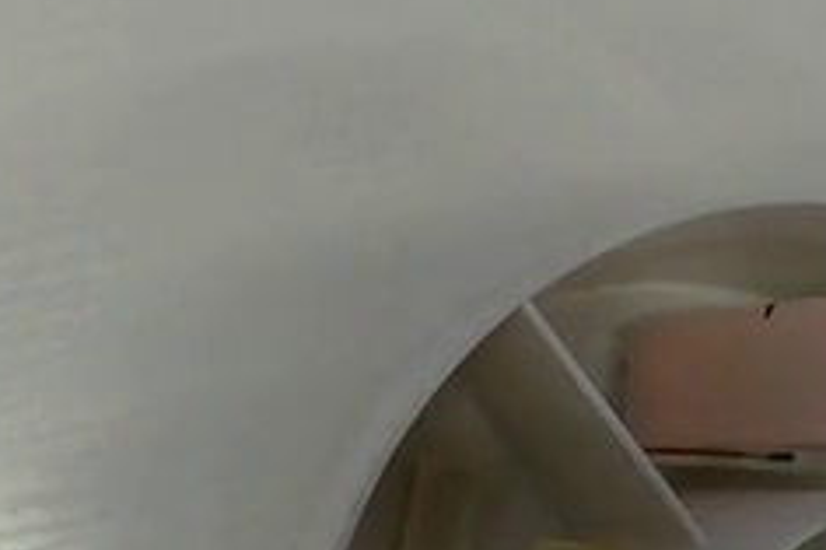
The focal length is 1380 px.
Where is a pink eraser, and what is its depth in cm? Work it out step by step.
Position in the image: (782, 376)
Endpoints: (772, 307), (778, 451)
Size in the image = √((778 − 772)² + (451 − 307)²) = 144 px
Physical size ≈ 2.2 cm
Depth = focal length × physical size ÷ size in the image = 1380 × 2.2 ÷ 144 = 21.1 cm
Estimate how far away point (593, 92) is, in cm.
28.7
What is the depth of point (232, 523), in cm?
26.5
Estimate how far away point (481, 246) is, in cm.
28.0
